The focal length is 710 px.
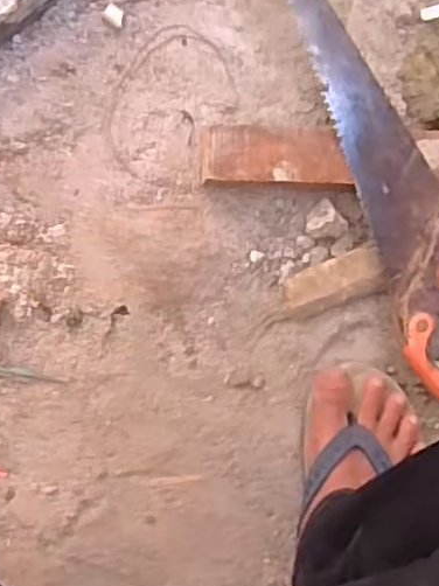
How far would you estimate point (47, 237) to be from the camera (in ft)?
2.054

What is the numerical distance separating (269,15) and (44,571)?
538mm

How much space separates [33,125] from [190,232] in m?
0.170

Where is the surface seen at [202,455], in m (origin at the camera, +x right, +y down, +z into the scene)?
(-0.017, 0.145, 0.659)

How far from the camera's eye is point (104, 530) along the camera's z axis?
630 millimetres

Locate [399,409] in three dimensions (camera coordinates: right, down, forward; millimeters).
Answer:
(156, 100, 656)

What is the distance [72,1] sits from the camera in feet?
2.046

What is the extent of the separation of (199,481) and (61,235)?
0.830ft

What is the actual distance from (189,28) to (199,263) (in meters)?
0.220

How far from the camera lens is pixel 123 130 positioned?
0.629 metres

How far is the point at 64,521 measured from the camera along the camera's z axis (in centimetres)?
62.2

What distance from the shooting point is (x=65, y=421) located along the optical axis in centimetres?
63.2

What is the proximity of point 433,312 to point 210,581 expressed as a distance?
1.004ft

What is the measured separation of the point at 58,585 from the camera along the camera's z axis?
2.022 feet

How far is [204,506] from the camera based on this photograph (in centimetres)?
65.6

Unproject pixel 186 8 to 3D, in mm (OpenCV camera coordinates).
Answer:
(-31, -266, 645)

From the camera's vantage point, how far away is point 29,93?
613mm

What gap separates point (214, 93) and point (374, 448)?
34.3cm
